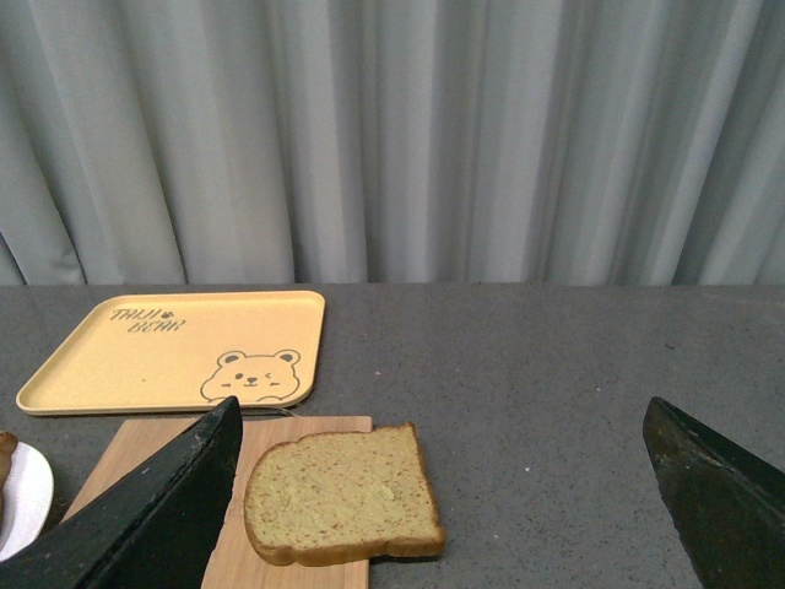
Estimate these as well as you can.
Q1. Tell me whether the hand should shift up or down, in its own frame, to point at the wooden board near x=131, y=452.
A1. down

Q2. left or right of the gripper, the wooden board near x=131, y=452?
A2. left

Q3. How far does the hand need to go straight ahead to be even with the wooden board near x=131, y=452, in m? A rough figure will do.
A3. 0.23 m

